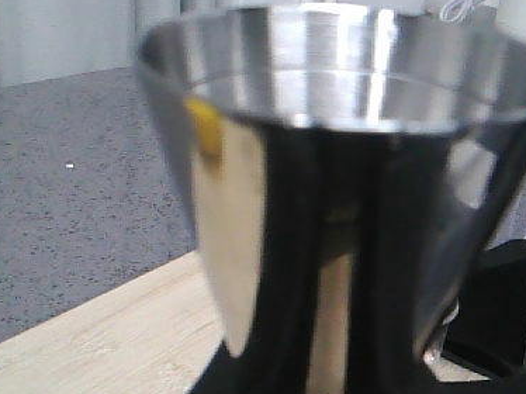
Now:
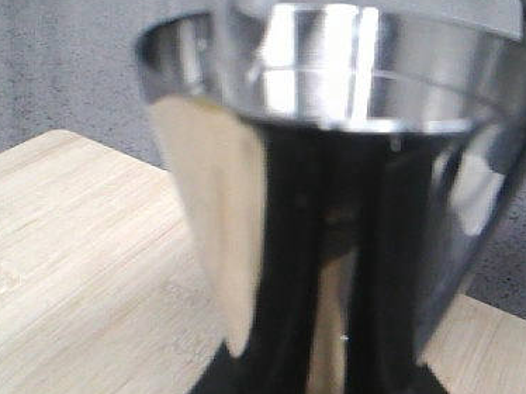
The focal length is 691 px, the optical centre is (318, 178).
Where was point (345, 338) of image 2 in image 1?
moved
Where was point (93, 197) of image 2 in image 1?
hidden
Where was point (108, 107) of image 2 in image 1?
hidden
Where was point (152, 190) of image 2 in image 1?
hidden
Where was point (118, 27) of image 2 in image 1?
hidden
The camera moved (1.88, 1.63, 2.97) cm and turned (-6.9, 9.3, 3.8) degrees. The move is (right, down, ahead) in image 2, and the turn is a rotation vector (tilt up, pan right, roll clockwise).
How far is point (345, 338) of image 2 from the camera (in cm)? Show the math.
Same point in image 1: it moved, so can't triangulate
Estimated depth ≈ 7.1 cm
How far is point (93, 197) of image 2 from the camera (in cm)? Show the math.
Same point in image 1: hidden, so can't triangulate
Estimated depth ≈ 31.1 cm
